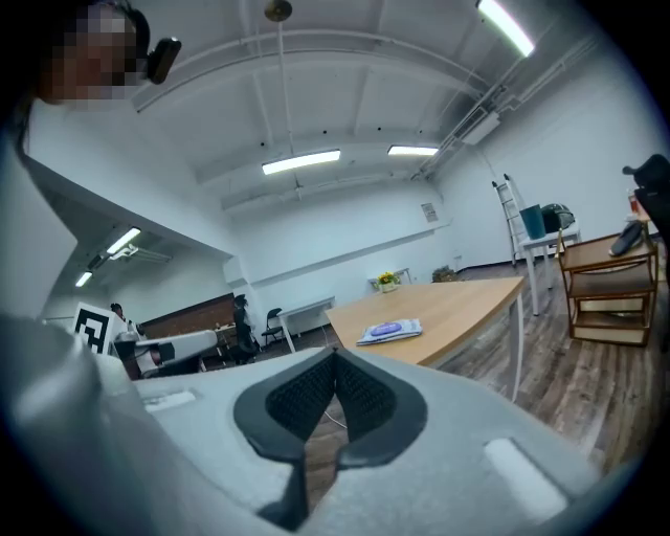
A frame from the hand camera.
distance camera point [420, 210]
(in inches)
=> 154.0 in
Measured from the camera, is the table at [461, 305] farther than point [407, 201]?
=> no
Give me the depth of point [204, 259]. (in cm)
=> 301.4 cm
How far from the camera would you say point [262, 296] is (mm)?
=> 3219 mm
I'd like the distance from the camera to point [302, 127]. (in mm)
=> 1973 mm
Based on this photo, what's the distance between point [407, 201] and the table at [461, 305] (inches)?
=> 163.9 in
